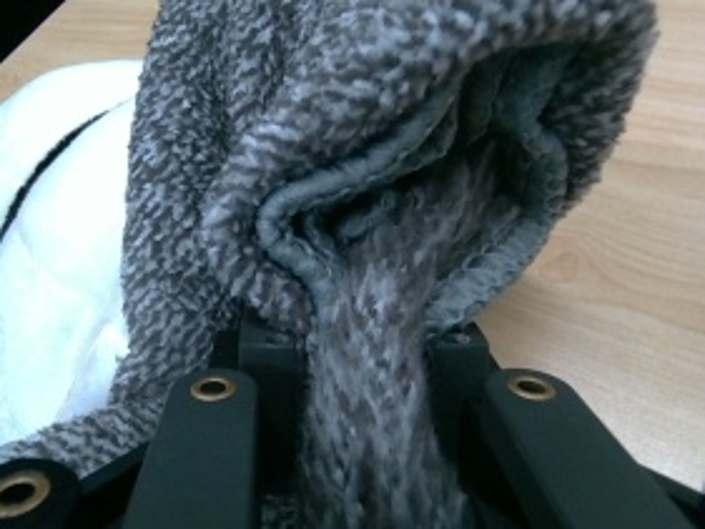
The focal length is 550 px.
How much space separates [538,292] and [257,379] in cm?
16.1

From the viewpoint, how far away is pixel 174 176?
3.53 inches

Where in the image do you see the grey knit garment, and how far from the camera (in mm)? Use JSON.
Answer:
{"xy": [392, 131], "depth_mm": 72}

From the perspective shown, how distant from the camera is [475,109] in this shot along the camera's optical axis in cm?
8.1

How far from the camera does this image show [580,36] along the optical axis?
0.231 ft

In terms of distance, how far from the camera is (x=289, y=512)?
3.13 inches

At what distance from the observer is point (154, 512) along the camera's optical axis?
0.164 ft

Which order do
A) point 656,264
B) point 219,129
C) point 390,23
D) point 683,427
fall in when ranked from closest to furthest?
point 390,23, point 219,129, point 683,427, point 656,264

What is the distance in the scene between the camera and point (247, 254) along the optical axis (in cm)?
7.7

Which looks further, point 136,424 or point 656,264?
point 656,264

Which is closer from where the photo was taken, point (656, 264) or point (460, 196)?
point (460, 196)

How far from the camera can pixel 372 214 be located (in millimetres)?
83

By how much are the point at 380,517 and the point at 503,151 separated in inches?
2.23

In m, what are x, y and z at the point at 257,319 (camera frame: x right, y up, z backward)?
(-0.015, -0.009, -0.083)

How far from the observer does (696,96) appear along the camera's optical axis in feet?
0.791

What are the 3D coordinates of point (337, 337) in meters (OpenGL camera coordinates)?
(-0.002, -0.010, -0.076)

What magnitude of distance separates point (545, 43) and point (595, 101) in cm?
1.1

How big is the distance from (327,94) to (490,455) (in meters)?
0.051
